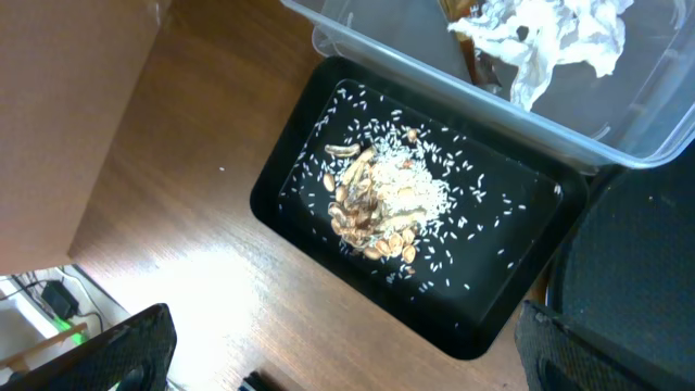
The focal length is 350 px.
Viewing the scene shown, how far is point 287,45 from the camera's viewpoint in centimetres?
41.5

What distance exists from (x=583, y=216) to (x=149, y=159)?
1.695ft

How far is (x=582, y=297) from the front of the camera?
305 mm

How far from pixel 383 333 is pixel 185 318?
0.870ft

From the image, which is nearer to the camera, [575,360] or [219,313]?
[575,360]

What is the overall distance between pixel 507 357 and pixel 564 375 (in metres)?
0.29

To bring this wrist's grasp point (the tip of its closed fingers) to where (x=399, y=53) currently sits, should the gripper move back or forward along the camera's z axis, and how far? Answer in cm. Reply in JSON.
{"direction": "forward", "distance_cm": 16.8}

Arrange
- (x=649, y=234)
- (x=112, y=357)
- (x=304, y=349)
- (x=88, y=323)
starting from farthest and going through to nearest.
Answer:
(x=88, y=323) > (x=304, y=349) > (x=649, y=234) > (x=112, y=357)

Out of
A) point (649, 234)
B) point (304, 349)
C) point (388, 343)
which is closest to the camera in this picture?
point (649, 234)

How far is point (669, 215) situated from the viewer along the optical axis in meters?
0.29

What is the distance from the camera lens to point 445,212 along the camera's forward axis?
34.5 cm

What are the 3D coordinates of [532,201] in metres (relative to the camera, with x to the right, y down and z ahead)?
(0.168, 0.004, 0.320)

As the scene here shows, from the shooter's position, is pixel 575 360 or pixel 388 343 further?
pixel 388 343

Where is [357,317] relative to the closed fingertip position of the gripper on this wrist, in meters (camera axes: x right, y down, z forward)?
(0.011, 0.096, 0.282)

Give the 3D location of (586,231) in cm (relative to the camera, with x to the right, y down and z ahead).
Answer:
(20.8, 3.1, 30.5)

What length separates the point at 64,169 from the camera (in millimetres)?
464

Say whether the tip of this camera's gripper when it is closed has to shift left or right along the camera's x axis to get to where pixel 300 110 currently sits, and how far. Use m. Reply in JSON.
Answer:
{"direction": "left", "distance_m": 0.050}

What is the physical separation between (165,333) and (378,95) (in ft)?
1.06

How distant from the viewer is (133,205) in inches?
19.35

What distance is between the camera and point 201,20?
459 millimetres

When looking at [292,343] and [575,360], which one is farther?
[292,343]

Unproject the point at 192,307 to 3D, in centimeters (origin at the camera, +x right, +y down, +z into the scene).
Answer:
(-20.1, 14.3, 45.2)

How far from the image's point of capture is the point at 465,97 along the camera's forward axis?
27.0 cm

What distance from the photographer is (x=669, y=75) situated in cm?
28.7

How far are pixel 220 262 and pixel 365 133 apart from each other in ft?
0.79

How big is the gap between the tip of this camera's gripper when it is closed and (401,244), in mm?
267
